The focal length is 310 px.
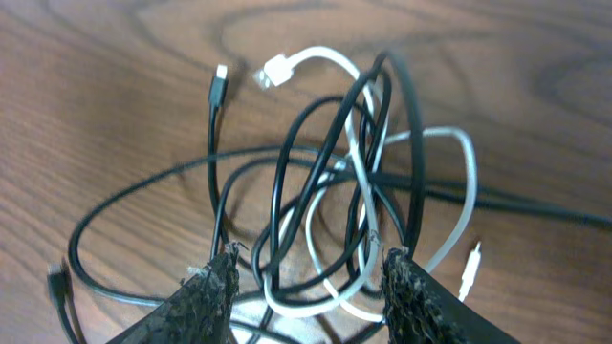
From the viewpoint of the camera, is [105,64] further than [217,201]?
Yes

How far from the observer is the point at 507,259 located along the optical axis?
185 mm

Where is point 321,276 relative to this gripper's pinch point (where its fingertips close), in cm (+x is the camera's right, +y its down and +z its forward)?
(1.2, 3.3, 10.2)

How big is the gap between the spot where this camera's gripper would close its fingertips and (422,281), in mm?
37

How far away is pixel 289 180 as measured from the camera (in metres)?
0.220

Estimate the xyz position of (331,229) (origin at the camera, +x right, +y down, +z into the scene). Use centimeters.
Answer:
(1.9, 4.0, 20.7)

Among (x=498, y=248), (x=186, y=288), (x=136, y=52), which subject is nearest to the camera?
(x=186, y=288)

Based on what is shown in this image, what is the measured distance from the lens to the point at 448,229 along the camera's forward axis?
194mm

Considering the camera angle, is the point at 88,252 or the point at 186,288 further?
the point at 88,252

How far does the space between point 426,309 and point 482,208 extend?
0.155 m

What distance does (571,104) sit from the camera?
0.194 meters

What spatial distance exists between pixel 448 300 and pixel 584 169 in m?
0.188

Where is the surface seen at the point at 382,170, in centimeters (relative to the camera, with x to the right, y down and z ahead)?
(5.4, 0.0, 20.8)

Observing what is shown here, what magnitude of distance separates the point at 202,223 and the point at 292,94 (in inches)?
4.55

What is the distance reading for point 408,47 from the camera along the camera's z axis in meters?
0.222

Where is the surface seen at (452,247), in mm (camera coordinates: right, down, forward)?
(93, 48, 192)

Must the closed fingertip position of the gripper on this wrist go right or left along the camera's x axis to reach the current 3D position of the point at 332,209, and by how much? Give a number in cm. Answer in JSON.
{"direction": "right", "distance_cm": 2.0}

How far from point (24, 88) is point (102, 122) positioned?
97 mm

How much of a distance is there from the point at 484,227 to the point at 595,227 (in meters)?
0.060

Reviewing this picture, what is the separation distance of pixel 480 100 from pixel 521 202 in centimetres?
7.0

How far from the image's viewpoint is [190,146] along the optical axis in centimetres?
23.9

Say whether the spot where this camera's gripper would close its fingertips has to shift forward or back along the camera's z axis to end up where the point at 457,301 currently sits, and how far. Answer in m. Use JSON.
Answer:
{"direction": "back", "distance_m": 0.031}

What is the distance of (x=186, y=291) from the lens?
73 mm

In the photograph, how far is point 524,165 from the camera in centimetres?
19.3

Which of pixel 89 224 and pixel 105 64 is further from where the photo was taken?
pixel 105 64

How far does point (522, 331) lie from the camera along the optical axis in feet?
0.580

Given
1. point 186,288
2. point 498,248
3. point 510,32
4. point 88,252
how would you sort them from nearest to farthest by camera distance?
point 186,288 → point 498,248 → point 510,32 → point 88,252
